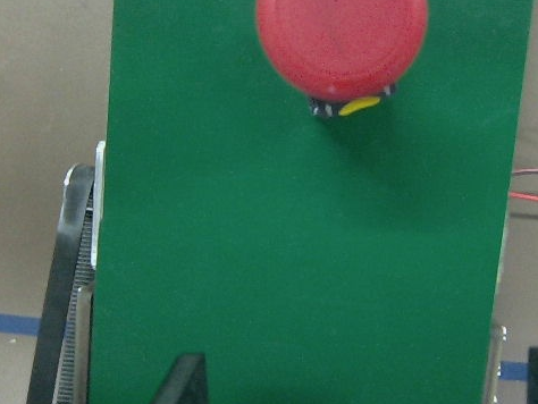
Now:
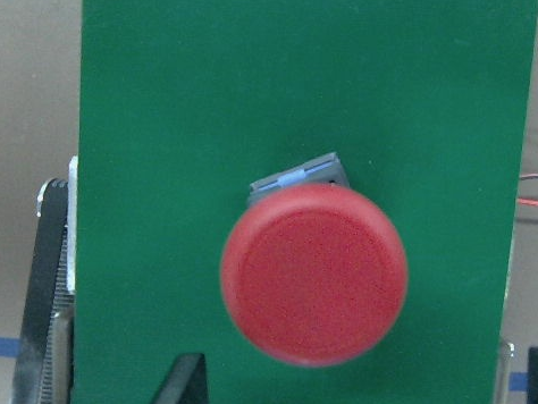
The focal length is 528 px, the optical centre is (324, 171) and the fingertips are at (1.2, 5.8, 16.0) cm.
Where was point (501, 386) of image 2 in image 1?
[491, 370]
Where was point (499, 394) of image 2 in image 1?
[490, 379]
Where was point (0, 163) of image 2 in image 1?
[28, 151]
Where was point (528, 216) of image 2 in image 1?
[524, 210]
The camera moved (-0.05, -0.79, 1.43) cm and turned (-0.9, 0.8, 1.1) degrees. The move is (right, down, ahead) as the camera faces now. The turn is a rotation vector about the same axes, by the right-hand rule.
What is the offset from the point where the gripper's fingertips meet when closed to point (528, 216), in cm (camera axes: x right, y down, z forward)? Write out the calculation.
Match in image 1: (524, 210)
Lens distortion: small
With the camera's turn undone = (524, 210) rotated by (0.9, -0.8, -1.1) degrees = (516, 198)
Disparity in y = 198 - 216 = -18 px
Pixels from centre = 198 - 171 = 27 px
Depth = (focal length · move down - pixels from centre · move ahead) / disparity = (528 · (-0.79) - 27 · 1.43) / (-18) = (-417.12 - 38.61) / (-18) = -455.73 / (-18) = 25.3 cm
Right of the camera = (x - centre x) · depth / focal length = (528 - 324) · 25.3 / 528 = 9.8 cm
Down from the camera = (y - centre y) · depth / focal length = (216 - 171) · 25.3 / 528 = 2.2 cm
Offset = (right, down, depth) - fingertips = (9.8, 2.2, 25.3) - (1.2, 5.8, 16.0) = (8.6, -3.6, 9.3) cm
Between the fingers? no
